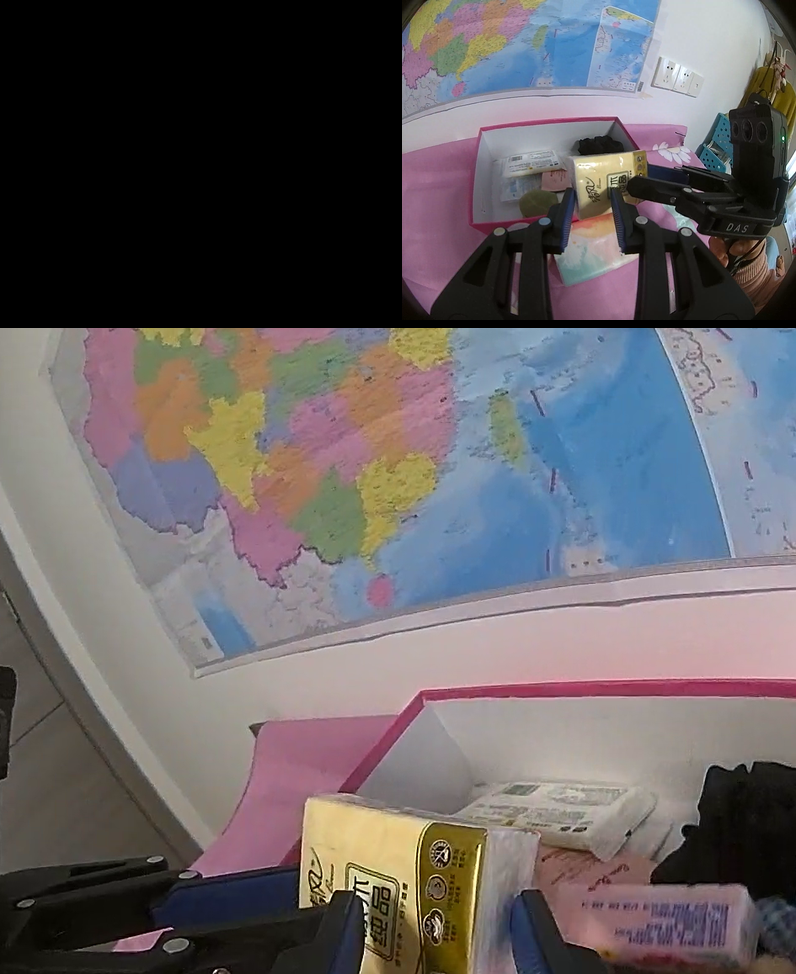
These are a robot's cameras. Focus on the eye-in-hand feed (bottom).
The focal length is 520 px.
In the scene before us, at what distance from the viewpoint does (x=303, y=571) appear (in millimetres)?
486

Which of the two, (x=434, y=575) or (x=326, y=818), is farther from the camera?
(x=434, y=575)

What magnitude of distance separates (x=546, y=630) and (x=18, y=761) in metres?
1.42

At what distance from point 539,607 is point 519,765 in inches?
4.50

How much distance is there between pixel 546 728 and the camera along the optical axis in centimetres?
32.2

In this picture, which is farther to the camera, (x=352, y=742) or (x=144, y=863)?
(x=352, y=742)

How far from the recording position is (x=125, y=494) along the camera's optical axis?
0.65m

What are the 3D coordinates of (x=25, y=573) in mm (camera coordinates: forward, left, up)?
(1214, 1068, 294)

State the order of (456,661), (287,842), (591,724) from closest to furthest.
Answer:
(591,724)
(456,661)
(287,842)

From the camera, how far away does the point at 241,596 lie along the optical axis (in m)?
0.59

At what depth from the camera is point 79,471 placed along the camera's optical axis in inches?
28.63

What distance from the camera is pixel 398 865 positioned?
0.382 feet

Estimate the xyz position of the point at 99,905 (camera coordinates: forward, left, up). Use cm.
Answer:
(13.8, 10.3, -7.8)

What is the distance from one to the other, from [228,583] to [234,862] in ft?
1.04

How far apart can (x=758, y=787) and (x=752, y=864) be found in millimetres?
39

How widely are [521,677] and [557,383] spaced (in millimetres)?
221

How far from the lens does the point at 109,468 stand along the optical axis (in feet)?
2.12

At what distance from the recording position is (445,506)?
0.35 meters

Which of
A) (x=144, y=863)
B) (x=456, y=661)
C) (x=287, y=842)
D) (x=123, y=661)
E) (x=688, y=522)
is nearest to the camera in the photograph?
(x=144, y=863)

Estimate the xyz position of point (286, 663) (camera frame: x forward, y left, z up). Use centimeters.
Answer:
(60.2, 13.1, -1.1)

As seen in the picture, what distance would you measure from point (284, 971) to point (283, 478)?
42.3cm

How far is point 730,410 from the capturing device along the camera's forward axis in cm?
20.1
